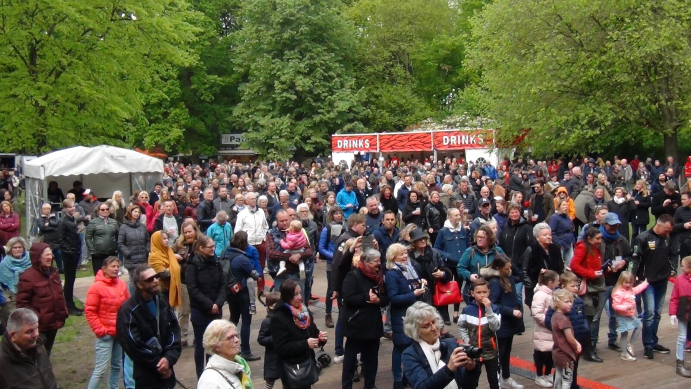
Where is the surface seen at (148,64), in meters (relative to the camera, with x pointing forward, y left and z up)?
(22.23, 6.37, 4.22)

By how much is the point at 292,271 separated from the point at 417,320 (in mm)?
4249

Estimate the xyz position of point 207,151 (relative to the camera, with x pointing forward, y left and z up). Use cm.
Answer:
(4716, 951, 292)

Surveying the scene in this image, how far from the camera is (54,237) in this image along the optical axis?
10992 mm

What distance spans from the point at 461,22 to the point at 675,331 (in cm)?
4442

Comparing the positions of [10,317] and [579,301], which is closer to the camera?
[10,317]

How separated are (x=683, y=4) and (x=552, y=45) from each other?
4.84m

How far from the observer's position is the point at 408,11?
156 ft

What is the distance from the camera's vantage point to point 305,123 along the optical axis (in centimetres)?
4131

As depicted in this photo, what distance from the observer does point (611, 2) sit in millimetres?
26016

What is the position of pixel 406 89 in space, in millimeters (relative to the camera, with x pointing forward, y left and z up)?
(45438, -4045, 6932)

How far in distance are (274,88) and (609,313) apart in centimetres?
3485

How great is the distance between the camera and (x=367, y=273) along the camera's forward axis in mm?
6629

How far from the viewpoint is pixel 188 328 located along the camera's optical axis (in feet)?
32.1

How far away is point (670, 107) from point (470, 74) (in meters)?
17.1

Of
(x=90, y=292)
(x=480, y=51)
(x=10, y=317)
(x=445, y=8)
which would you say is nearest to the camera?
(x=10, y=317)

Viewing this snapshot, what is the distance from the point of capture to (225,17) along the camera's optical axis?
49469mm

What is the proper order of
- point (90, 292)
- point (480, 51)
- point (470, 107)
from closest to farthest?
point (90, 292)
point (480, 51)
point (470, 107)

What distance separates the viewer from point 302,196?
51.4 ft

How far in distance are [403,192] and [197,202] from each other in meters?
4.24

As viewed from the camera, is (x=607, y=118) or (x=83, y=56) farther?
(x=607, y=118)

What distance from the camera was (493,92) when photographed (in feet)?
100
